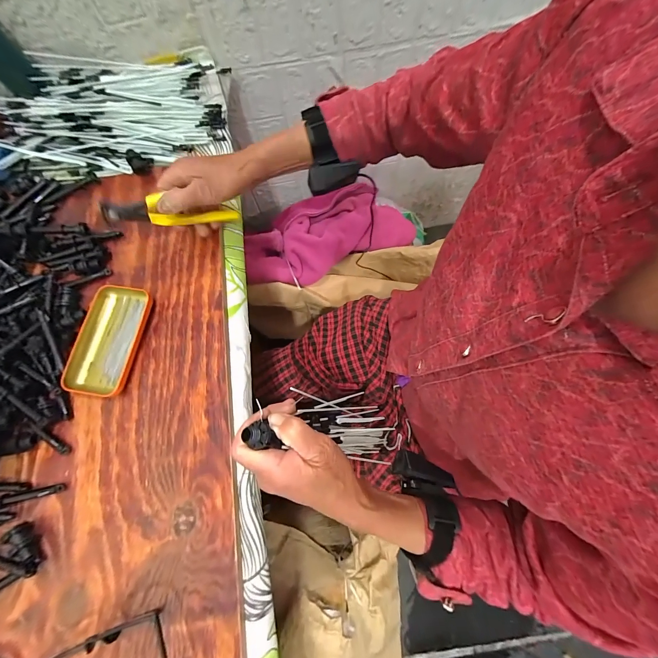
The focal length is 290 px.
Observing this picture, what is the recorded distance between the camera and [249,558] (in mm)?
329

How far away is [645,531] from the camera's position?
0.456ft

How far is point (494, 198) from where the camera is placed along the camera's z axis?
209 millimetres

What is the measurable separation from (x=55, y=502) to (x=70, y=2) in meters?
0.776

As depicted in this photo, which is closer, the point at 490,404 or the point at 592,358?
the point at 592,358

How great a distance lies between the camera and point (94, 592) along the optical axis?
0.314m

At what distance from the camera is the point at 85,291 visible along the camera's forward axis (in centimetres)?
42.2

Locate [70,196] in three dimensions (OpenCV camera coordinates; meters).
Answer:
(-0.424, -0.218, 0.472)

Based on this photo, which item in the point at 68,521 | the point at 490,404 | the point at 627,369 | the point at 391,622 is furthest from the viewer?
the point at 391,622

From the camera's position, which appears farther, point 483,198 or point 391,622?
point 391,622

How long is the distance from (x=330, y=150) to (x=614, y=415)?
38.2 centimetres

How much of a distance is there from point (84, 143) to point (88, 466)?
50.4cm

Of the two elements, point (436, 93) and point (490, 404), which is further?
point (436, 93)

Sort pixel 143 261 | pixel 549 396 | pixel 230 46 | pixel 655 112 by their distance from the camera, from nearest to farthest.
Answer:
pixel 655 112
pixel 549 396
pixel 143 261
pixel 230 46

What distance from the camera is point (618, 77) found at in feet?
0.464

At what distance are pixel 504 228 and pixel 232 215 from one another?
14.15 inches

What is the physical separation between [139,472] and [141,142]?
0.509 metres

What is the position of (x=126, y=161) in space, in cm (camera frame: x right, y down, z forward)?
(-34.0, -28.1, 48.2)

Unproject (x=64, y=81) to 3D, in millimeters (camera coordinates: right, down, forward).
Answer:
(-469, -439, 509)

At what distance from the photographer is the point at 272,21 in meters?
0.542

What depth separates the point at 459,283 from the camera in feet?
0.789

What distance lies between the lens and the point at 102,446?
1.175 feet
